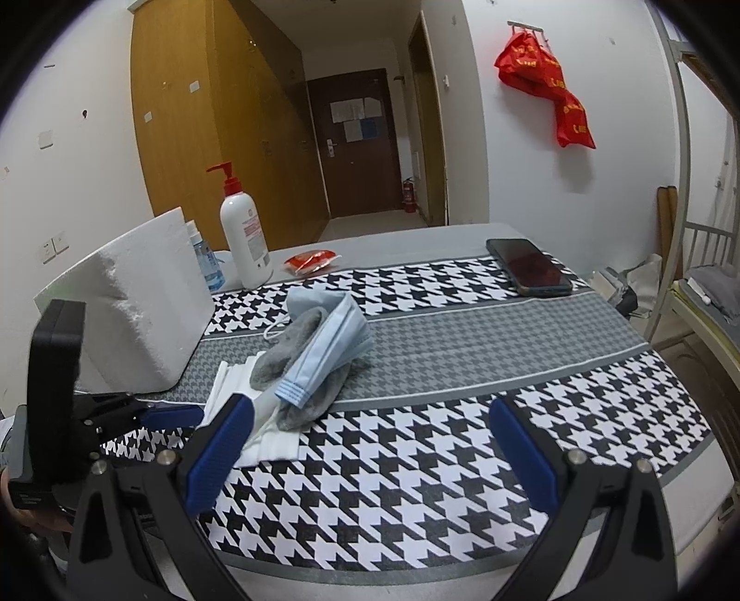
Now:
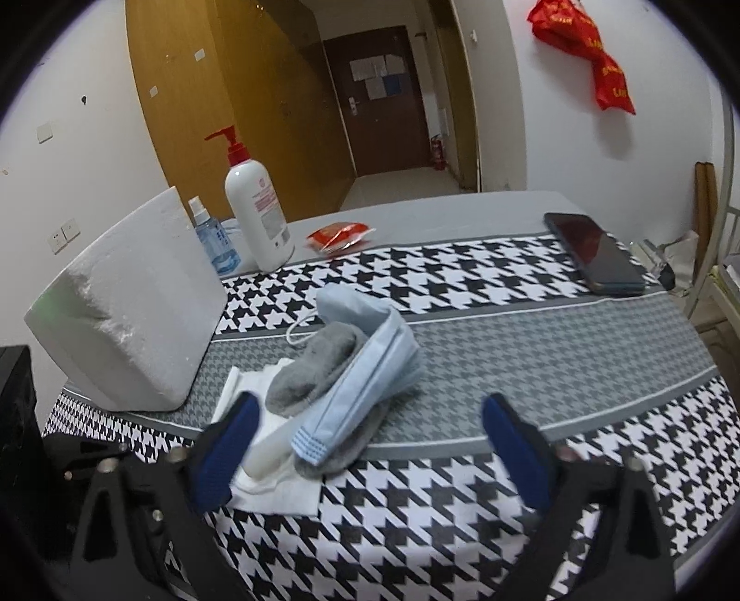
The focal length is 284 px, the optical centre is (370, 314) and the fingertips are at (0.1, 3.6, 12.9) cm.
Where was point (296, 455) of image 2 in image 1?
[280, 402]
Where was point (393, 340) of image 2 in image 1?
[348, 312]
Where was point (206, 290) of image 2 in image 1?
[200, 298]
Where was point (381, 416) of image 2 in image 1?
[341, 381]
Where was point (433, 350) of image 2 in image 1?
[381, 338]
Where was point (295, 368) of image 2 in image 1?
[274, 349]
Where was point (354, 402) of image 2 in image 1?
[324, 355]
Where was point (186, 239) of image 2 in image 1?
[186, 253]
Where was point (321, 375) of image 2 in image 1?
[295, 349]
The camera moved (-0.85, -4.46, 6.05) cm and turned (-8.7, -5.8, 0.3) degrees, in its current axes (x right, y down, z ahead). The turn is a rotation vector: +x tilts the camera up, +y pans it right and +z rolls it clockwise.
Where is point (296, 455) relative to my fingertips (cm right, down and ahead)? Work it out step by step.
Match in image 1: (280, 402)
Lens distortion: too large to triangulate
Depth ~ 15.0 cm
Right of the camera ~ -4.4 cm
Down from the camera ~ 8.3 cm
Offset = (right, down, depth) - fingertips = (-4.4, 8.3, 15.0) - (0.1, 3.6, 12.9) = (-4.5, 4.7, 2.1) cm
Between the fingers? no
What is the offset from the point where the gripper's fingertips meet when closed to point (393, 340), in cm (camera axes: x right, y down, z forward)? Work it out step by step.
Match in image 1: (348, 312)
Lens distortion: small
Corrected for the turn = (348, 312) rotated by (8.7, 5.8, -0.3) degrees = (377, 269)
Shift in y = 269 - 340 = -71 px
Pixels from centre = 269 - 314 = -45 px
Depth = (focal length * move down - pixels from centre * move ahead) / shift = (284 * (-4.46) - (-45) * 6.05) / (-71) = (-1266.64 - (-272.25)) / (-71) = -994.39 / (-71) = 14.0 cm
Right of the camera = (x - centre x) * depth / focal length = (393 - 370) * 14.0 / 284 = 1.1 cm
Down from the camera = (y - centre y) * depth / focal length = (340 - 314) * 14.0 / 284 = 1.3 cm
Offset = (right, down, depth) - fingertips = (1.1, 1.3, 14.0) - (0.1, 3.6, 12.9) = (1.0, -2.3, 1.1) cm
Between the fingers? no
